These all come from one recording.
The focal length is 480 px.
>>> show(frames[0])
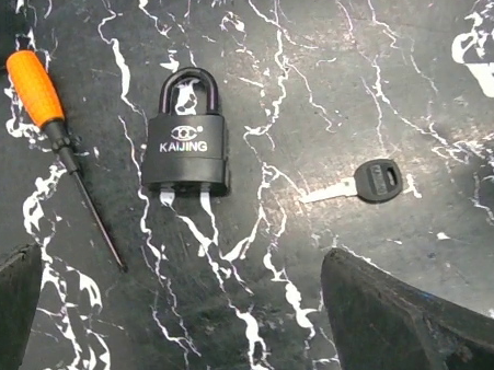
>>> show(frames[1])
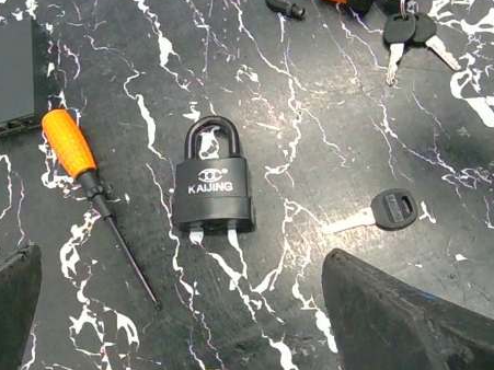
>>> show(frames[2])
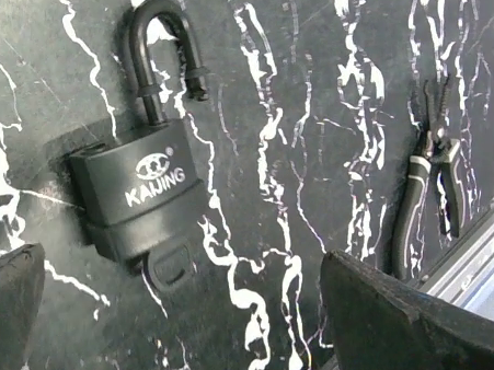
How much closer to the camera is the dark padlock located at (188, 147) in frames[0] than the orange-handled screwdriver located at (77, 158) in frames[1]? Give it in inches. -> 2.6 in.
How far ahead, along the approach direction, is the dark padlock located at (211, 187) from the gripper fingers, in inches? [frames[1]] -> About 5.4 in.
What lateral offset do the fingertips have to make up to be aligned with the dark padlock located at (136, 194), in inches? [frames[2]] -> Left: 0.8 in.
